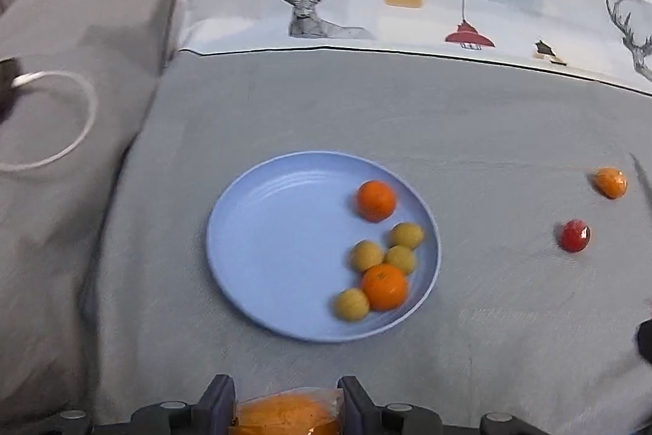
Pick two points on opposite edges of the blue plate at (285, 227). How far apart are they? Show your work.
Physical span: about 19.8 cm
Edge pixels: (206, 247), (439, 247)
Span in the image = 439 - 206 = 233 px
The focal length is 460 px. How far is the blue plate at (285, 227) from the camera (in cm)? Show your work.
Depth = focal length * physical span / span in the image = 460 * 19.8 / 233 = 39.1 cm
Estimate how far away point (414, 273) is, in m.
0.379
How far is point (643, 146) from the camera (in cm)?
48.5
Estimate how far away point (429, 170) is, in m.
0.459
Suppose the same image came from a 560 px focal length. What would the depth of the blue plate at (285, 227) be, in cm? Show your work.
Depth = focal length * physical span / span in the image = 560 * 19.8 / 233 = 47.6 cm
